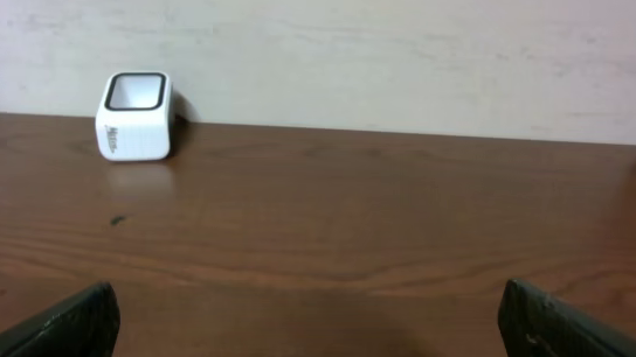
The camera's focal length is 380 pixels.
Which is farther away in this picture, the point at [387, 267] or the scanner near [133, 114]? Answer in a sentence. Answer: Between the scanner near [133, 114] and the point at [387, 267], the one that lies farther from the camera is the scanner near [133, 114].
